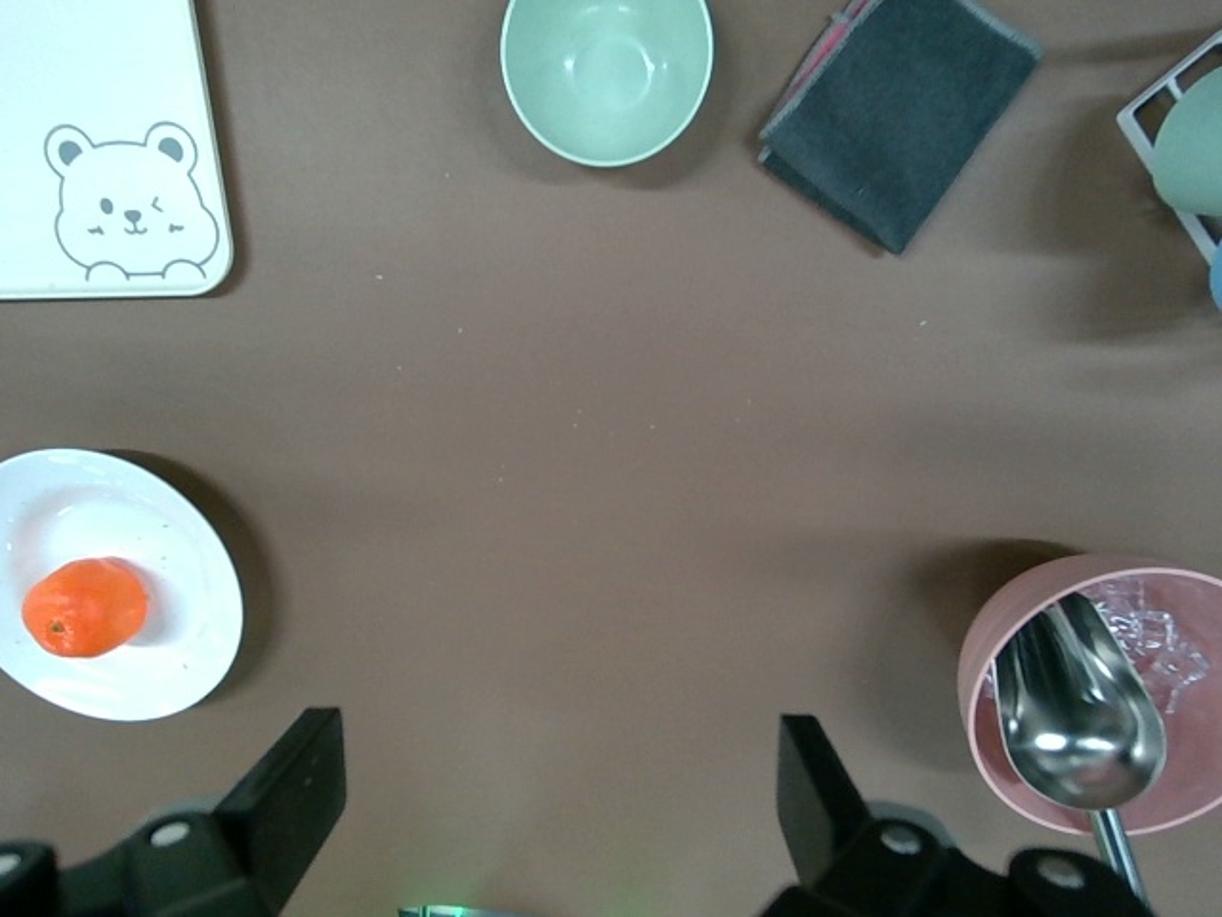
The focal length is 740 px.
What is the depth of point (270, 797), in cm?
11.6
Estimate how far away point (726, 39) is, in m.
0.458
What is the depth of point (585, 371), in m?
0.521
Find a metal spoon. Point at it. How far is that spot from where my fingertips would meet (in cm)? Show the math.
Where the fingertips would meet: pixel (567, 730), depth ≈ 16.4 cm
Metal spoon: pixel (1077, 717), depth ≈ 49.2 cm
Ahead = object depth - fingertip depth = 49.2 - 16.4 = 32.8 cm
Right of the fingertips ≈ 32.2 cm
Down from the fingertips ≈ 11.2 cm
Total distance = √(ahead² + right² + down²) = √(32.8² + 32.2² + 11.2²) = 47.3 cm
